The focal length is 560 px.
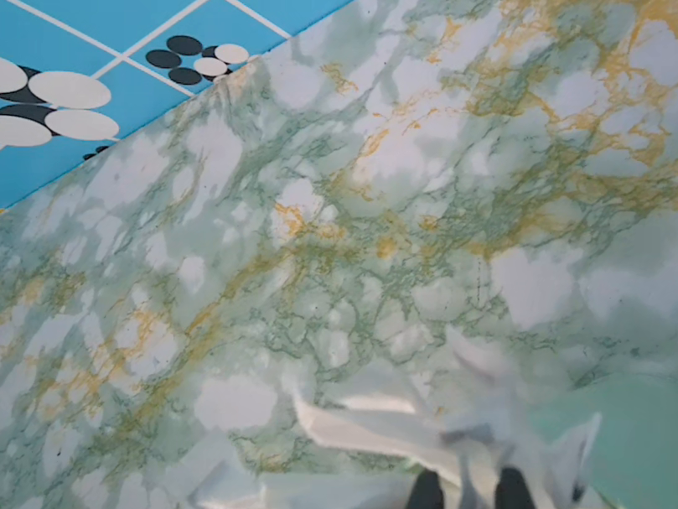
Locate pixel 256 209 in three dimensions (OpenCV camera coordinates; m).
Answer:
(-0.054, -0.033, 0.422)

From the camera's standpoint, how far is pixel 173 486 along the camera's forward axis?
44.5 cm

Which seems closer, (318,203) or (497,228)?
(497,228)

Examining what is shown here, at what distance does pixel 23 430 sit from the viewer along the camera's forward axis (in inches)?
23.05

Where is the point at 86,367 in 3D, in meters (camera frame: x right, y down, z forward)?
(-0.200, 0.083, 0.531)

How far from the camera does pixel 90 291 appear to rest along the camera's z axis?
1.782 ft

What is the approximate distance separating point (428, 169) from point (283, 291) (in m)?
0.130

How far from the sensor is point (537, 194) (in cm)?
28.4

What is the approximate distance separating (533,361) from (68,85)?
0.419m

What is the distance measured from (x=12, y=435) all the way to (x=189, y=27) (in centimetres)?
38.7

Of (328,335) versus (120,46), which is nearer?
(328,335)

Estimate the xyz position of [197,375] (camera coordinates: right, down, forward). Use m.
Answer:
(-0.094, 0.077, 0.441)

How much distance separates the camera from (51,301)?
585 millimetres

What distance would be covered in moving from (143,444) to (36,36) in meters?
0.288

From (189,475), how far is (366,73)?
11.28 inches

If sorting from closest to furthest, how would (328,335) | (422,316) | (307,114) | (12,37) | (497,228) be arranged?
(497,228)
(422,316)
(328,335)
(307,114)
(12,37)

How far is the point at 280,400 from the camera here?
388mm

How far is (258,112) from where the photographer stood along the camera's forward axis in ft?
1.430

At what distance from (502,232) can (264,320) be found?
0.182 metres

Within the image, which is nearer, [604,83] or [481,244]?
[604,83]

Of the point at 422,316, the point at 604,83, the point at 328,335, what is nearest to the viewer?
the point at 604,83

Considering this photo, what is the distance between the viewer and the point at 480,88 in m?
0.312

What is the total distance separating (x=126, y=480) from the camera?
1.577 ft
